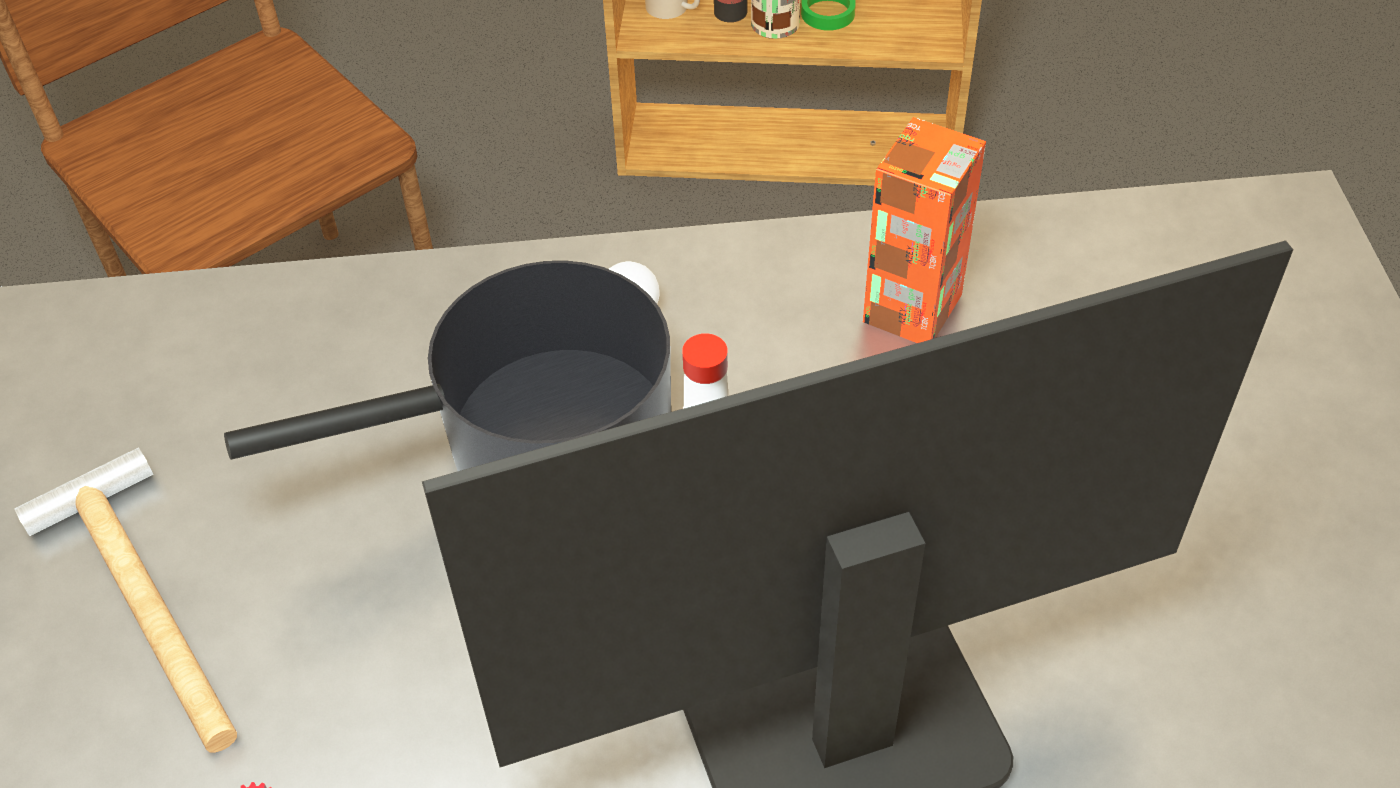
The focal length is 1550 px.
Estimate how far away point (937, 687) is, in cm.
119.1
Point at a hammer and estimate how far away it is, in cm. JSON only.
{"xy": [135, 584], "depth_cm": 124.8}
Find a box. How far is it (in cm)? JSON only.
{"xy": [921, 229], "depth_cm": 131.9}
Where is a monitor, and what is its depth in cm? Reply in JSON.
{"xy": [834, 532], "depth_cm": 95.9}
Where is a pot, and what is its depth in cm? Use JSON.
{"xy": [518, 368], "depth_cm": 141.2}
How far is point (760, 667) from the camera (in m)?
1.058
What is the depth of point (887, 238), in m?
1.348
